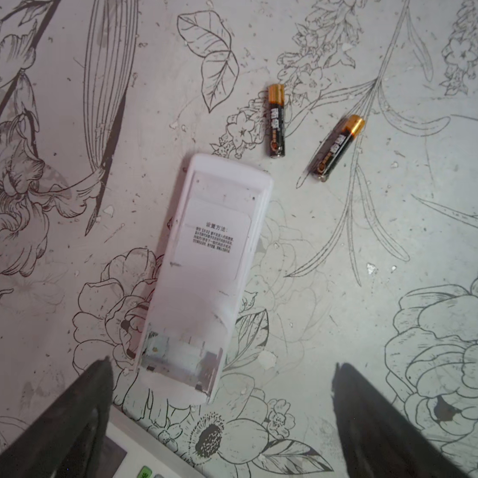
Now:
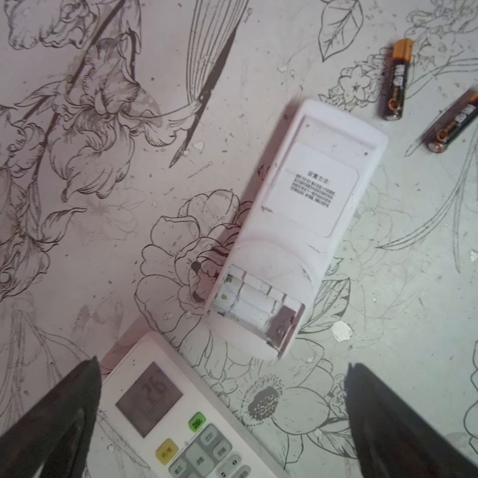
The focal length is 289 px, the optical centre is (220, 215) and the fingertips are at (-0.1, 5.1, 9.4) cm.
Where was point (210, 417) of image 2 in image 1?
[156, 469]
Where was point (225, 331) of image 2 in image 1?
[157, 384]
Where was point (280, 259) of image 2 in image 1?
[193, 309]
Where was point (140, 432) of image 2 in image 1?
out of view
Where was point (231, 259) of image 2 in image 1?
[150, 317]
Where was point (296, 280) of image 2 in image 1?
[211, 326]
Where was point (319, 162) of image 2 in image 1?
[214, 212]
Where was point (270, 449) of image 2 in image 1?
out of view
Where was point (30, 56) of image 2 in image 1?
out of view
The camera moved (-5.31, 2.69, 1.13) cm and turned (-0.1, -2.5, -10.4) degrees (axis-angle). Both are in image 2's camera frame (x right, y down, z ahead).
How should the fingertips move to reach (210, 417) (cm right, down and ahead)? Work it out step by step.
Same point in image 1: (156, 469)
Lens distortion: small
Without the rotation = (156, 469) rotated by (0.1, 2.5, 10.4) degrees = (125, 451)
Parallax in x = 125 − 210 = -85 px
Pixels from centre = 125 − 220 = -95 px
Depth = (focal length × move right − pixels from centre × move ahead) ÷ parallax = (289 × (-5.31) − (-95) × 1.13) ÷ (-85) = (-1534.59 − (-107.35)) ÷ (-85) = -1427.24 ÷ (-85) = 16.8 cm
Right of the camera ≈ -0.5 cm
Down from the camera ≈ 11.1 cm
Offset = (right, down, depth) − fingertips = (-0.5, 11.1, 16.8) − (-0.1, 5.1, 9.4) = (-0.4, 6.0, 7.4) cm
If I closed now, would that point be between the fingertips? no
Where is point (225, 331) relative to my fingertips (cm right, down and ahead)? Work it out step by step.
Same point in image 1: (157, 384)
Lens distortion: small
Without the rotation = (157, 384) rotated by (0.1, 2.5, 10.4) degrees = (141, 369)
Parallax in x = 141 − 225 = -84 px
Pixels from centre = 141 − 220 = -79 px
Depth = (focal length × move right − pixels from centre × move ahead) ÷ parallax = (289 × (-5.31) − (-79) × 1.13) ÷ (-84) = (-1534.59 − (-89.27)) ÷ (-84) = -1445.32 ÷ (-84) = 17.2 cm
Right of the camera ≈ 0.3 cm
Down from the camera ≈ 6.4 cm
Offset = (right, down, depth) − fingertips = (0.3, 6.4, 17.2) − (-0.1, 5.1, 9.4) = (0.4, 1.3, 7.8) cm
If I closed now, would that point be between the fingertips? no
